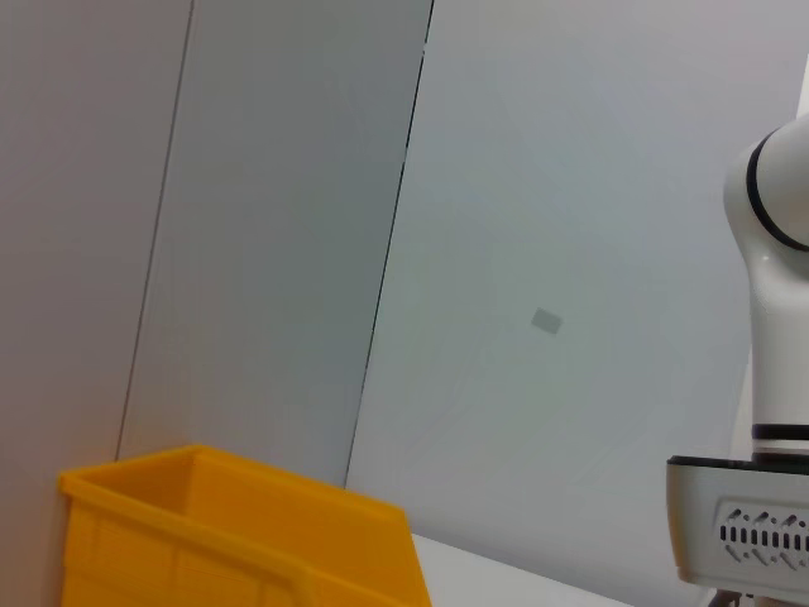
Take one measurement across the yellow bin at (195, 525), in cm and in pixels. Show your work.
True span ≈ 22.2 cm
Edge pixels: (68, 526), (407, 526)
Span in pixels = 407 − 68 = 339 px
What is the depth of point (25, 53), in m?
0.415
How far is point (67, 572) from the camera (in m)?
0.501
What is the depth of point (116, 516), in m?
0.479
